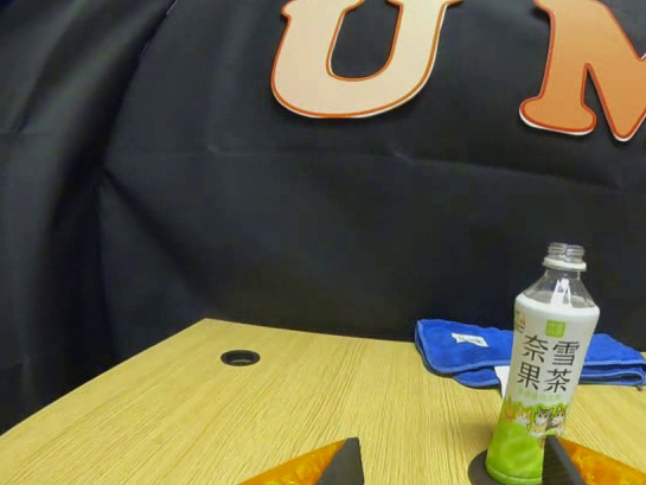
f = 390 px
viewer distance to point column 382, row 334:
0.530 metres
camera depth of point column 321, row 76:
0.485 metres
point column 280, row 244 z distance from camera:
0.550 metres
depth to point column 245, row 93:
0.523 metres
depth to point column 460, row 131:
0.459 metres
